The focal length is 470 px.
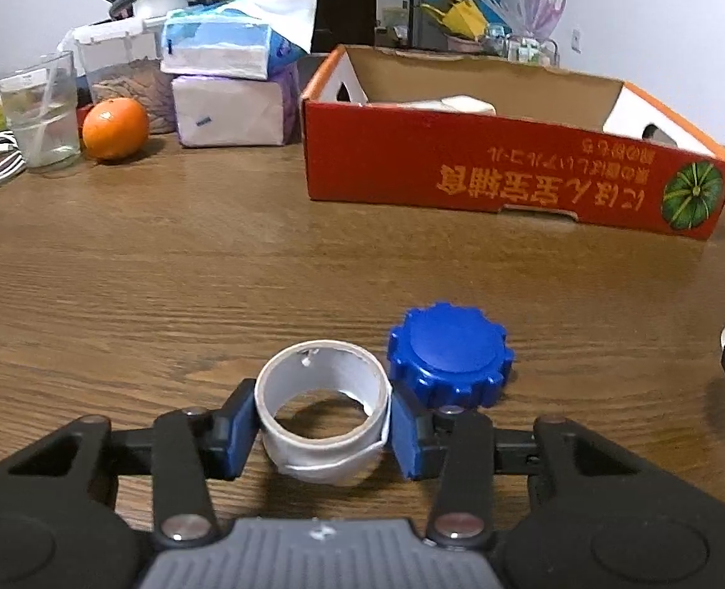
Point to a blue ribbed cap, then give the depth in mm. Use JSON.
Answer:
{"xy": [449, 353], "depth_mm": 182}

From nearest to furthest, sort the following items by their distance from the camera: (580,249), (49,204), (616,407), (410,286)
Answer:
(616,407), (410,286), (580,249), (49,204)

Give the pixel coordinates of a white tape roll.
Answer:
(324, 441)

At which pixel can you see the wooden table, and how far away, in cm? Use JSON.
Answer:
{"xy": [140, 284], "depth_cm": 23.6}

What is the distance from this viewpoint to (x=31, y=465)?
69 mm

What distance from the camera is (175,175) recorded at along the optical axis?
34.1cm

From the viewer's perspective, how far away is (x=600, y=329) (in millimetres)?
221

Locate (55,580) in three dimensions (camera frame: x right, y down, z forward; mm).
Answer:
(-37, 36, 41)

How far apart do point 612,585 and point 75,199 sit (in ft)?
1.281

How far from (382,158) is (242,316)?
135 millimetres

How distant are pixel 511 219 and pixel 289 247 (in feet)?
0.484

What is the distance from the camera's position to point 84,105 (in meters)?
0.408

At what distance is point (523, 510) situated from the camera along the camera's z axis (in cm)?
14.5

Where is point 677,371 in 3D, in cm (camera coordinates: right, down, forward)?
(16.1, 4.0, 19.6)

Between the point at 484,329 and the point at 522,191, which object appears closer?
the point at 484,329

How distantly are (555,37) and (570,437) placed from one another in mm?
2113

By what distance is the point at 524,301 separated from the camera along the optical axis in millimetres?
237

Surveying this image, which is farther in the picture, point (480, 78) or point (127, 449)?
point (480, 78)

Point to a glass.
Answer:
(40,119)

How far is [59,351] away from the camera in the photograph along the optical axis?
193mm

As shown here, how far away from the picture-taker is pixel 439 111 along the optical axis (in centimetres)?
26.0
